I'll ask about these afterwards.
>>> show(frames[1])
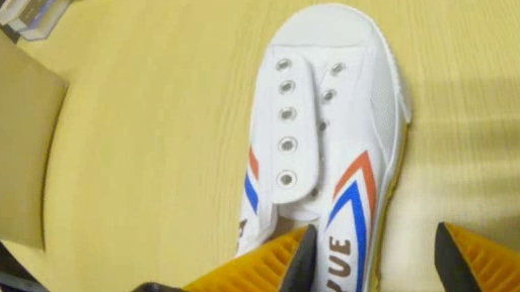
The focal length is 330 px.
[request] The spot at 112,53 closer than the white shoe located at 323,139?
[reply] No
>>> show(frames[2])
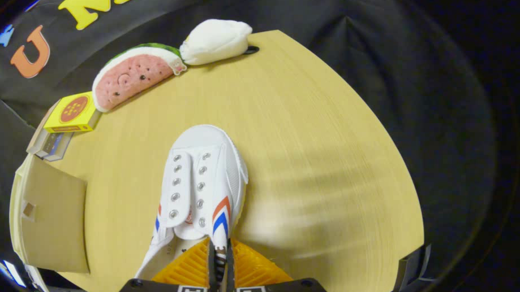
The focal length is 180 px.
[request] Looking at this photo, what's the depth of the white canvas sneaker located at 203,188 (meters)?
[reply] Somewhere near 0.152 m.
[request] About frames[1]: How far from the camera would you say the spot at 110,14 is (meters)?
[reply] Estimated at 0.447 m.
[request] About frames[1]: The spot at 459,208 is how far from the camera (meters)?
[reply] 0.137 m, roughly.
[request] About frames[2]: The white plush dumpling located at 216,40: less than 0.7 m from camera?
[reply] Yes
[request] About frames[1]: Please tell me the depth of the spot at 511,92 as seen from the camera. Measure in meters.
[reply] Close to 0.142 m.
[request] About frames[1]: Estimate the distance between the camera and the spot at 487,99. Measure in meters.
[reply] The camera is 0.148 m from the spot at 487,99.
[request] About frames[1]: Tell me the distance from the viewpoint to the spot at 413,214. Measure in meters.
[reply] It's about 0.148 m away.
